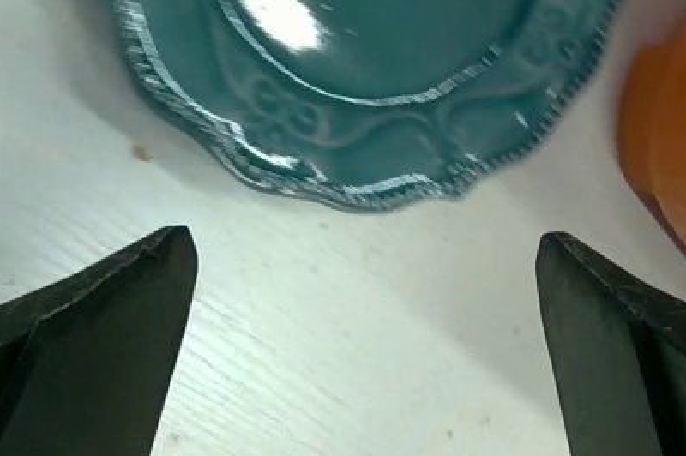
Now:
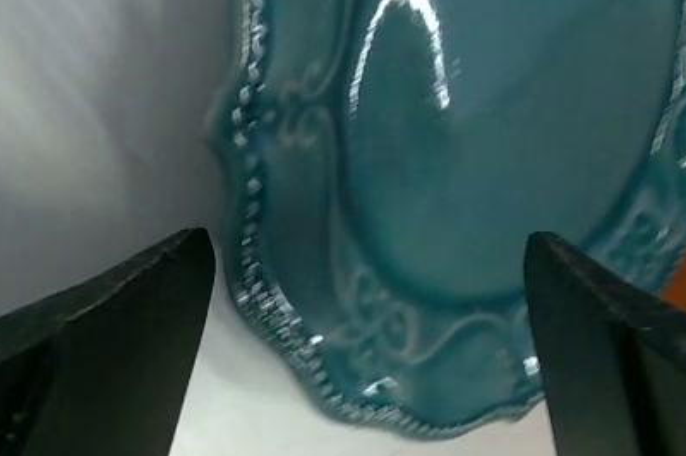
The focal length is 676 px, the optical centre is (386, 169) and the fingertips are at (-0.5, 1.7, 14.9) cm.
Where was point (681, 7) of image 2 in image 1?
out of view
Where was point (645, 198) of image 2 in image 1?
out of view
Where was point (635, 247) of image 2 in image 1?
[548, 38]
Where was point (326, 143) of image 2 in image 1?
out of view
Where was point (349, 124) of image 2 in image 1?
out of view
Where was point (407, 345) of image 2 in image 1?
[319, 132]
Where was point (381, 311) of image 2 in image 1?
[287, 106]
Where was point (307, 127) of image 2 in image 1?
out of view
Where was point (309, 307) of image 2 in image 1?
[207, 98]
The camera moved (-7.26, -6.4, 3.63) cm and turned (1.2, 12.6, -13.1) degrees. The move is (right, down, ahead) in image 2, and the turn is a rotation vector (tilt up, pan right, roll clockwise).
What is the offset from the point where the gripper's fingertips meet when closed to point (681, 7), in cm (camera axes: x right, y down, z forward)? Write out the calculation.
Match in image 1: out of view, so can't triangulate
Depth by eye ≈ 21.8 cm
Right of the camera = (x − centre x) × depth ÷ focal length = (681 − 386) × 21.8 ÷ 676 = 9.5 cm
Down from the camera = (y − centre y) × depth ÷ focal length = (7 − 169) × 21.8 ÷ 676 = -5.2 cm
From the fingertips = (right, down, depth) − fingertips = (9.5, -5.2, 21.8) − (-0.5, 1.7, 14.9) = (10.0, -6.9, 6.9) cm
Between the fingers? no
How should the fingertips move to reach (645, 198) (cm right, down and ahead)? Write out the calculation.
Match in image 1: out of view, so can't triangulate
Depth by eye ≈ 23.6 cm
Right of the camera = (x − centre x) × depth ÷ focal length = (645 − 386) × 23.6 ÷ 676 = 9.0 cm
Down from the camera = (y − centre y) × depth ÷ focal length = (198 − 169) × 23.6 ÷ 676 = 1.0 cm
From the fingertips = (right, down, depth) − fingertips = (9.0, 1.0, 23.6) − (-0.5, 1.7, 14.9) = (9.5, -0.7, 8.7) cm
Between the fingers? no
